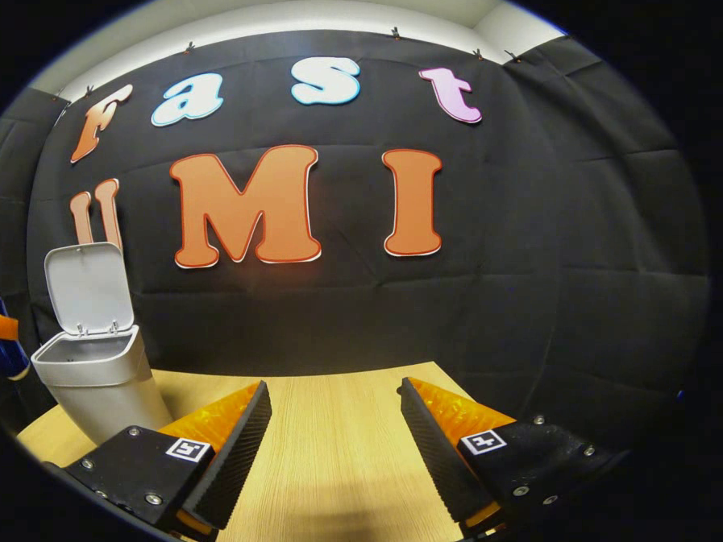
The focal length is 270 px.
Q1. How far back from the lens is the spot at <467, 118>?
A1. About 63.7 centimeters

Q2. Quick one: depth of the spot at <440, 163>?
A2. About 63.3 centimeters

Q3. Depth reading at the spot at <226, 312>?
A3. About 57.1 centimeters

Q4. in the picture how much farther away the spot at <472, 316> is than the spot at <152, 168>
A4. About 29.0 centimeters

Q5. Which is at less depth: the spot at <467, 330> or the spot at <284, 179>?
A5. The spot at <284, 179>

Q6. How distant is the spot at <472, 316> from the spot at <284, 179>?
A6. About 67.5 centimeters

